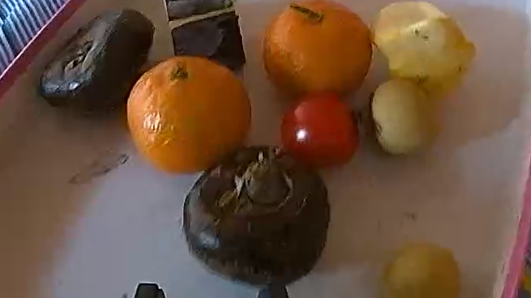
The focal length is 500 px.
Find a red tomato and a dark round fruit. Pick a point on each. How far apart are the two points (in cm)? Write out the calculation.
Red tomato: pixel (320, 129), depth ~ 15.6 cm
Dark round fruit: pixel (258, 214), depth ~ 14.1 cm
Difference across the image ~ 3.3 cm
Depth difference = 15.6 - 14.1 = 1.5 cm
Straight-line distance = sqrt(difference across the image**2 + depth difference**2) = sqrt(3.3**2 + 1.5**2) = 3.6 cm
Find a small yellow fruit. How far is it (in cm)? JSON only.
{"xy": [421, 283], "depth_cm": 12.7}
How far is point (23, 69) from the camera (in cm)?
19.0
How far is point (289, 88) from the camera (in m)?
0.172
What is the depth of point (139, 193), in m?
0.179
